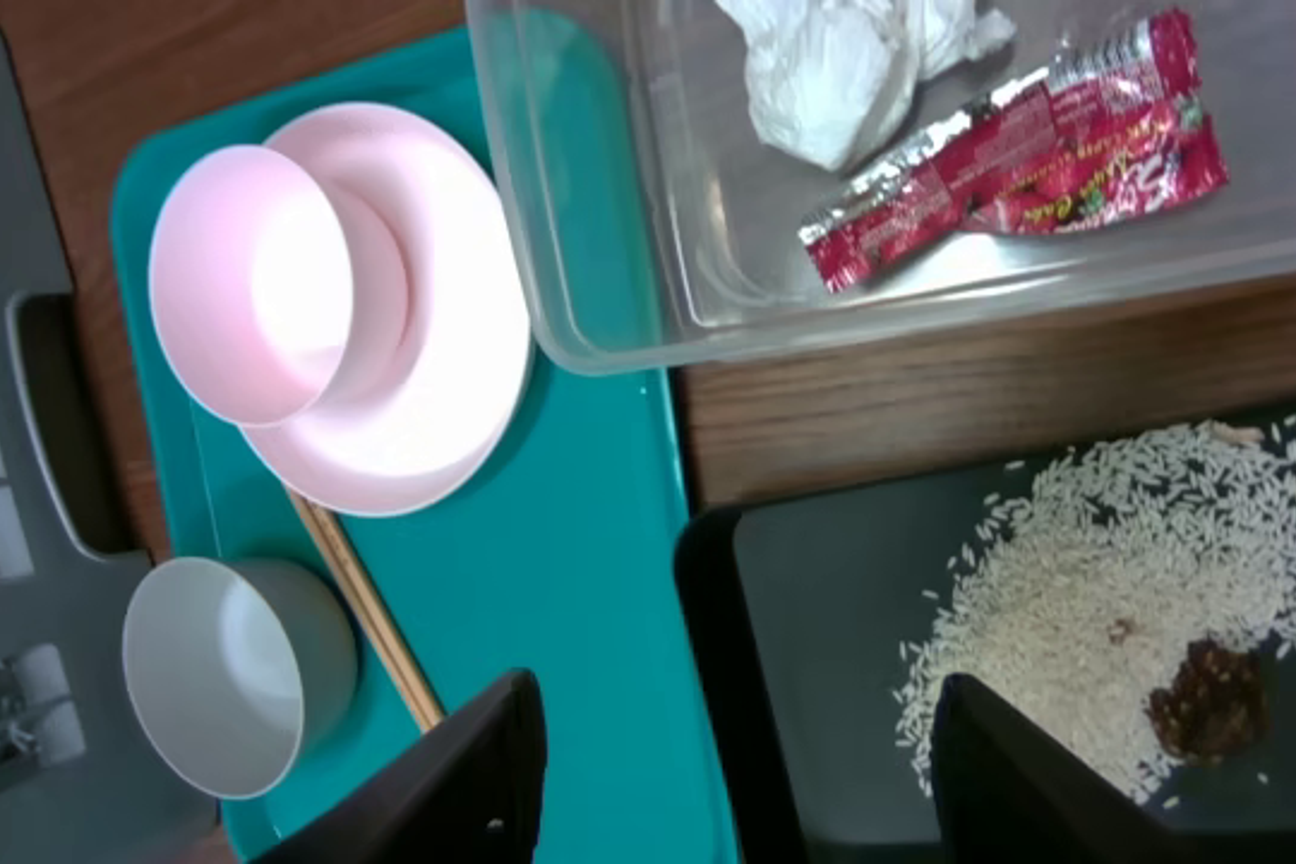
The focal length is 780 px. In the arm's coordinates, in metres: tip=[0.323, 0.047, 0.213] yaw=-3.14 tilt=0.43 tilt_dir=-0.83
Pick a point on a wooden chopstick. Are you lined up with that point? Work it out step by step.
Wooden chopstick: pixel (322, 526)
Spot straight below the gripper: (904, 455)
Offset right in the image ≈ -0.289 m
Offset up in the image ≈ -0.052 m
Image right, in the arm's axes = (cos(yaw), sin(yaw)) = (cos(-3.14), sin(-3.14)) = (-1.000, -0.002)
Image up, in the arm's axes = (-sin(yaw), cos(yaw)) = (0.002, -1.000)
Move = offset right · image right + offset up · image up = -0.289 · (-1.000, -0.002) + (-0.052) · (0.002, -1.000) = (0.289, 0.053) m
New position = tip + move = (0.323, 0.047) + (0.289, 0.053) = (0.612, 0.100) m
Length of the move = √(0.289² + 0.053²) = 0.294 m
Lined up (within 0.02 m)? 0.294 ≥ 0.02, so no
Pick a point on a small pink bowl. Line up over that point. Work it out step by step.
Small pink bowl: pixel (279, 301)
Spot straight below the gripper: (904, 455)
Offset right in the image ≈ -0.306 m
Offset up in the image ≈ 0.062 m
Image right, in the arm's axes = (cos(yaw), sin(yaw)) = (cos(-3.14), sin(-3.14)) = (-1.000, -0.002)
Image up, in the arm's axes = (-sin(yaw), cos(yaw)) = (0.002, -1.000)
Move = offset right · image right + offset up · image up = -0.306 · (-1.000, -0.002) + 0.062 · (0.002, -1.000) = (0.306, -0.061) m
New position = tip + move = (0.323, 0.047) + (0.306, -0.061) = (0.629, -0.014) m
Length of the move = √(0.306² + (-0.061)²) = 0.312 m
Lined up to begin with (within 0.02 m)? 0.312 ≥ 0.02, so no
